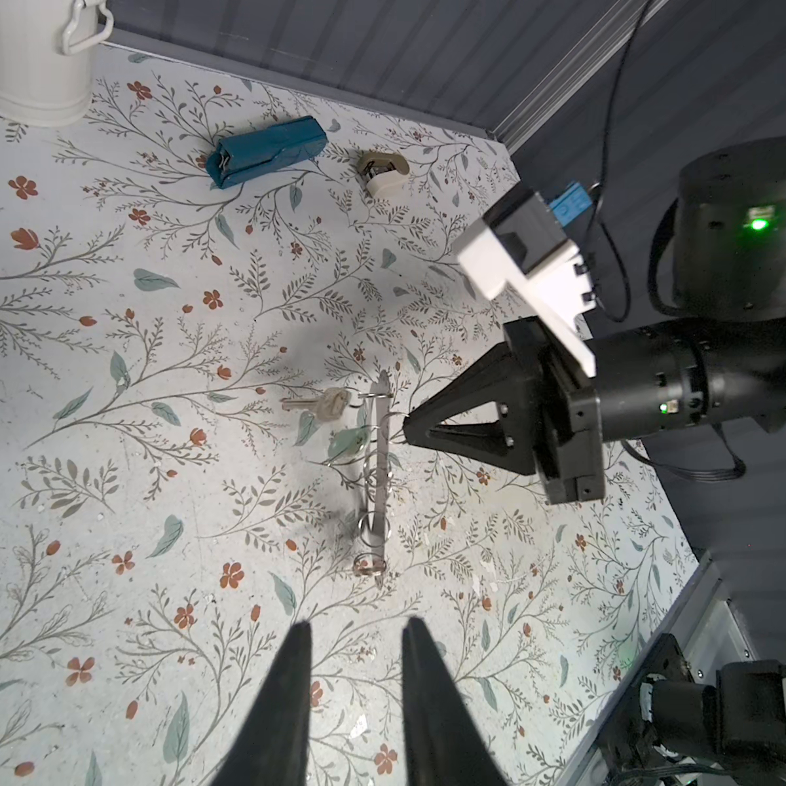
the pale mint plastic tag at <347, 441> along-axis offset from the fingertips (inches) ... 11
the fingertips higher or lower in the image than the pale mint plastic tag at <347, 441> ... lower
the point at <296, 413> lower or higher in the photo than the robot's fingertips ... higher
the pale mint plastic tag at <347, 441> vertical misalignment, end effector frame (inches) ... 5 down
